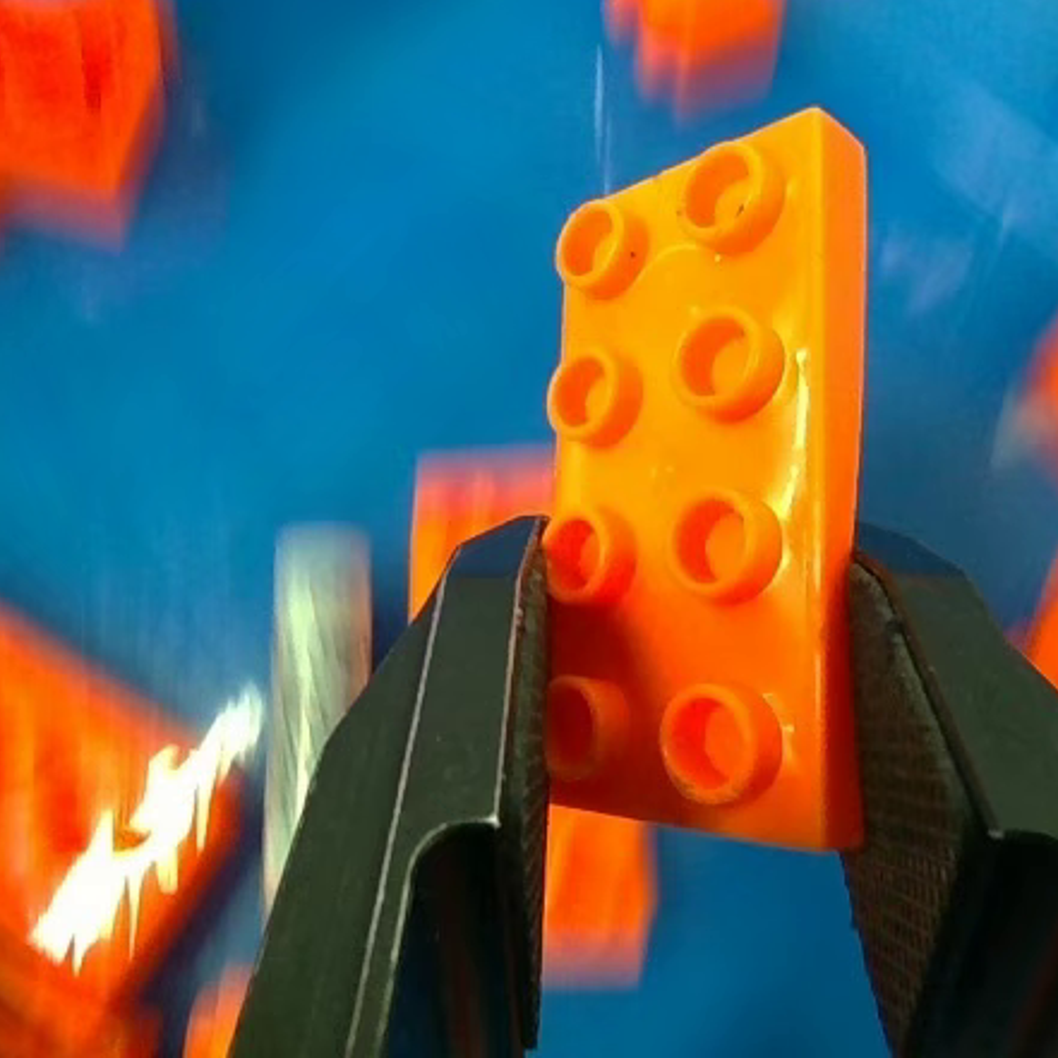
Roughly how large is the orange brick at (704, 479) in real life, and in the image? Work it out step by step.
Actual span ≈ 6.4 cm
Edges: (701, 827), (707, 151)
Span in pixels = √((707 - 701)² + (827 - 151)²) = 676 px
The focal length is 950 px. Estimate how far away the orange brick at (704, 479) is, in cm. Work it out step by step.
Distance from the camera = focal length × actual span / span in pixels = 950 × 6.4 / 676 = 9.0 cm
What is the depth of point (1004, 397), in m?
0.141
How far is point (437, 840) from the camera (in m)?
0.059
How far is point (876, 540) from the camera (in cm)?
8.6
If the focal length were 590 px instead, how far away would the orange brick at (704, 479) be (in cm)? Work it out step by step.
Distance from the camera = focal length × actual span / span in pixels = 590 × 6.4 / 676 = 5.6 cm
